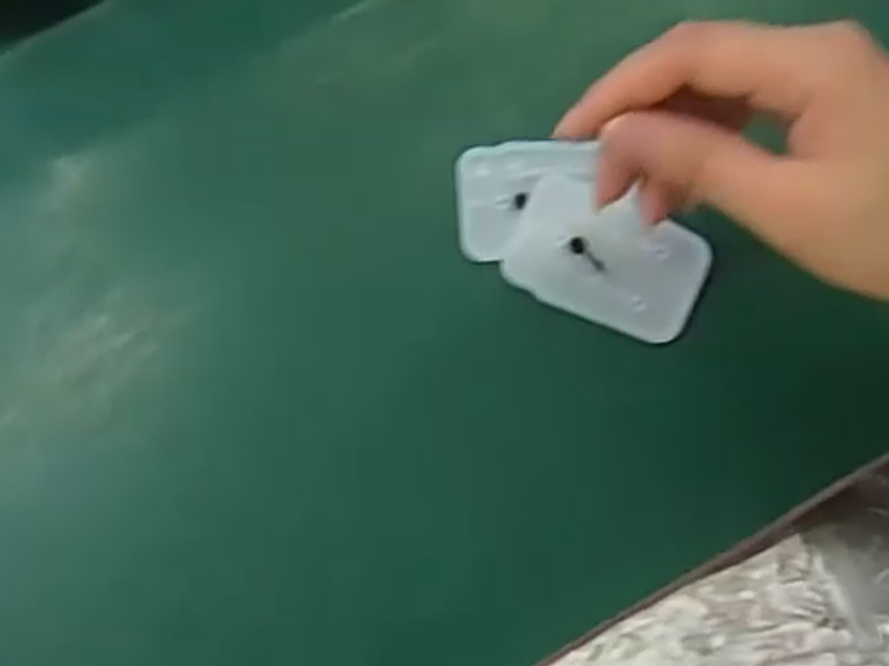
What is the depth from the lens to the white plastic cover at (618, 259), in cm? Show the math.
Edge pixels: (517, 220), (699, 295)
Physical size parallel to the image plane ≈ 7.3 cm
Apparent size = √((699 − 517)² + (295 − 220)²) = 197 px
Focal length ≈ 1030 px
Distance = focal length × physical size / apparent size = 1030 × 7.3 / 197 = 38.2 cm
